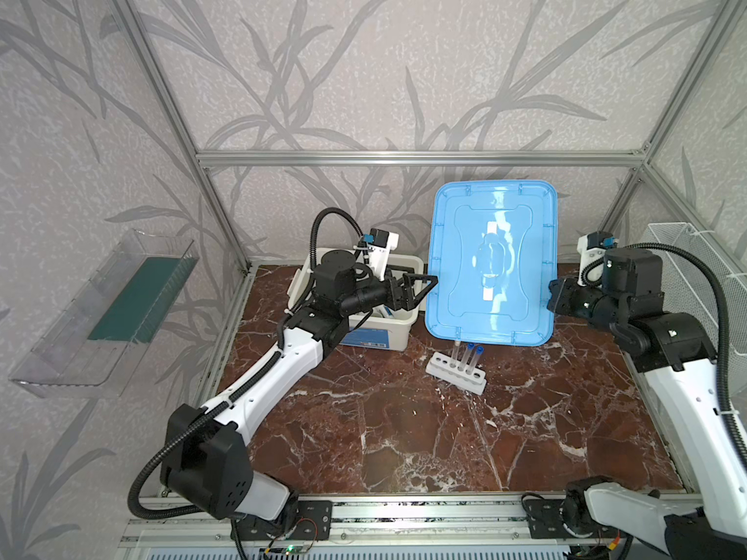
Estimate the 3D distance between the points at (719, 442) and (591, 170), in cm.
84.6
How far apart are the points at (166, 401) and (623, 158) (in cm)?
133.6
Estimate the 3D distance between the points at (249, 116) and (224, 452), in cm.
81.6
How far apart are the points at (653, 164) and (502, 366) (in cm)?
67.9
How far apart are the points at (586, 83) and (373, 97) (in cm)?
50.9
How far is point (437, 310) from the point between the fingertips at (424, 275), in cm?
7.9
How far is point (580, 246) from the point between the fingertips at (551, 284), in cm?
10.7
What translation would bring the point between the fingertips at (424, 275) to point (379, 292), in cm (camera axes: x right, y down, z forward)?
-8.7, 3.4, -6.6
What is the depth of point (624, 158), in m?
0.971
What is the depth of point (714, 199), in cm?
79.4
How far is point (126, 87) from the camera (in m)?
0.756
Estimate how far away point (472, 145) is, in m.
0.972
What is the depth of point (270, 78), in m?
0.841
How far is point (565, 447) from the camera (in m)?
0.861
